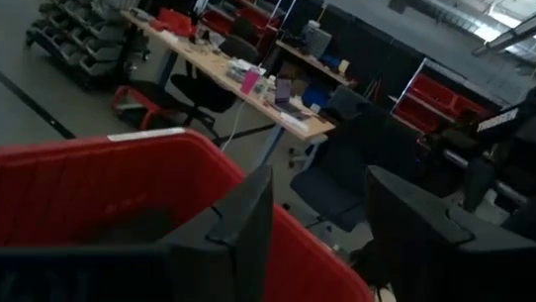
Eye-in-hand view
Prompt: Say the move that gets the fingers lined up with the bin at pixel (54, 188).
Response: To face the bin at pixel (54, 188) head-on, the hand should translate 31.6 cm to the left and 15.9 cm down.

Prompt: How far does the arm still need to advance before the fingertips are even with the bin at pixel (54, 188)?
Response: Measured along the approach axis, the fingertips are short of the bin at pixel (54, 188) by 26.0 cm.

